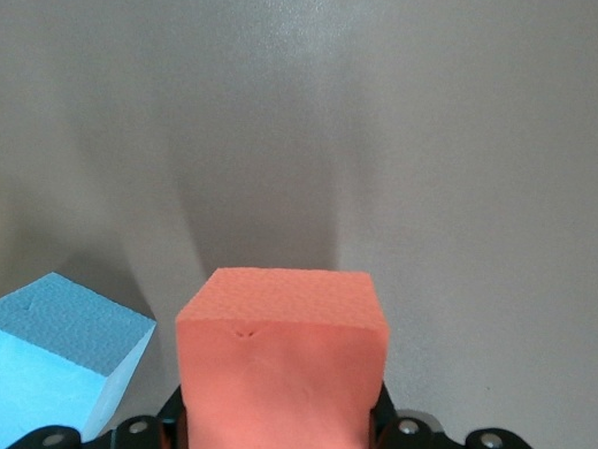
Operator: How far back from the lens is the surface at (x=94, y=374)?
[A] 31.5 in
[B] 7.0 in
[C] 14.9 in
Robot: B
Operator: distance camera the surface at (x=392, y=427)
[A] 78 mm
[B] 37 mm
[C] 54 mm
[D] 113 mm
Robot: D
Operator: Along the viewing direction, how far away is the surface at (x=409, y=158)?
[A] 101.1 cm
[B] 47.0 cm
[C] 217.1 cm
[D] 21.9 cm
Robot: D
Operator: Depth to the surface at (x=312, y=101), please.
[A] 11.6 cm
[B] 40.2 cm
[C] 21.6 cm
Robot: C
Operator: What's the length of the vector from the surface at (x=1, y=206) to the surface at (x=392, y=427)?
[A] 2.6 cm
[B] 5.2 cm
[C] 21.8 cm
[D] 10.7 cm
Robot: C
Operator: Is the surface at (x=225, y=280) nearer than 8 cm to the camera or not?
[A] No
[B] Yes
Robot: A
